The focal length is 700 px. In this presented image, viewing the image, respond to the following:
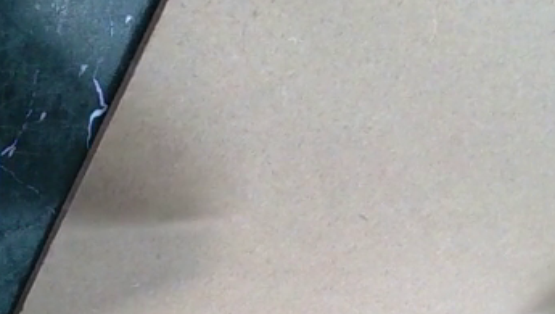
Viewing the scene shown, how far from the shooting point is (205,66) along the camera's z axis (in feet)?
0.446

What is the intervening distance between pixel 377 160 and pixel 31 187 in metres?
0.093

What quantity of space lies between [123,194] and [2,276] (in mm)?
30

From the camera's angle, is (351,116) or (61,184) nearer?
(61,184)

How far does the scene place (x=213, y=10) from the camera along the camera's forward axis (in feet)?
0.428

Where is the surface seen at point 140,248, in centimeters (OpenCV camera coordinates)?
(-3.0, 2.0, 15.1)

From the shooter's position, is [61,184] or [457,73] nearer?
[61,184]

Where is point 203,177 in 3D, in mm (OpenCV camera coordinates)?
(-16, 5, 151)

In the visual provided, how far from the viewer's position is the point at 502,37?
190 millimetres

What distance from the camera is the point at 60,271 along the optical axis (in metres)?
0.140

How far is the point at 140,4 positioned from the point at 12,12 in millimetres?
23

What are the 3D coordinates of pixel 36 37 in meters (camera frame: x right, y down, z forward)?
(-0.039, -0.019, 0.111)

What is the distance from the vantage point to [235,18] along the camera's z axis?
134mm

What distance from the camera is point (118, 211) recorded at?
14.1cm

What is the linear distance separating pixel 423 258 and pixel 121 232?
119mm

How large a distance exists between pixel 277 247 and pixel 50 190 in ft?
0.225

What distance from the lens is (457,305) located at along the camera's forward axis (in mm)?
269

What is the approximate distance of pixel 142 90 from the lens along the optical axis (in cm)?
13.0

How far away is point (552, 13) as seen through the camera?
19.8 centimetres
